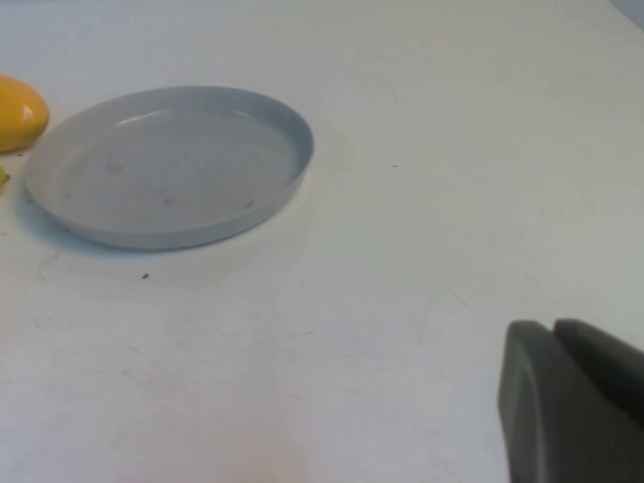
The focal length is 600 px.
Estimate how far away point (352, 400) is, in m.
0.279
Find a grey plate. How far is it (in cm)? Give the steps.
Pixel: (172, 171)
Endpoints: (23, 182), (311, 156)
Apparent size = sqrt((311 - 23)^2 + (182 - 156)^2) = 289 px
Actual size: about 18.9 cm
Depth = focal length * actual size / apparent size = 600 * 18.9 / 289 = 39.2 cm
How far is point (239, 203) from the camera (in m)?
0.398
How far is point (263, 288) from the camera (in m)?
0.335
